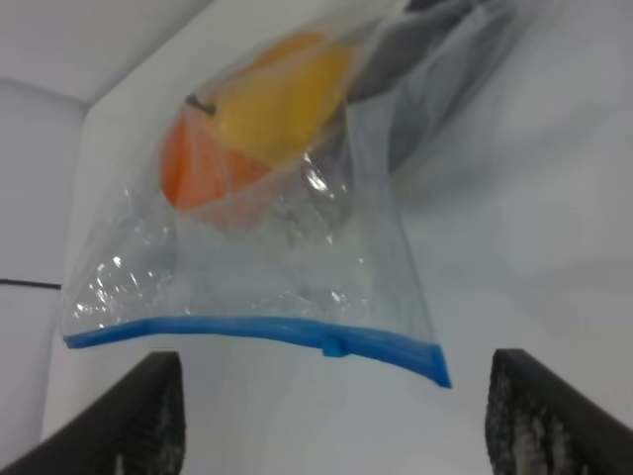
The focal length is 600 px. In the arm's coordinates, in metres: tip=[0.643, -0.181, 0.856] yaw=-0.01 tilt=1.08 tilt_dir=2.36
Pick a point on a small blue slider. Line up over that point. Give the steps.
Small blue slider: at (334, 344)
Going straight down, the gripper lands at: (620, 394)
Error right in the image: about -0.054 m
Error up in the image: about 0.015 m
Image right, in the arm's axes = (cos(yaw), sin(yaw)) = (cos(-0.01), sin(-0.01)) = (1.000, -0.010)
Image up, in the arm's axes = (-sin(yaw), cos(yaw)) = (0.010, 1.000)
Move = error right * image right + error up * image up = -0.054 * (1.000, -0.010) + 0.015 * (0.010, 1.000) = (-0.054, 0.016) m
New position = tip + move = (0.643, -0.181) + (-0.054, 0.016) = (0.589, -0.165) m
Distance to move = sqrt((-0.054)^2 + 0.016^2) = 0.056 m
Lined up already (within 0.02 m)? 0.056 >= 0.02, so no
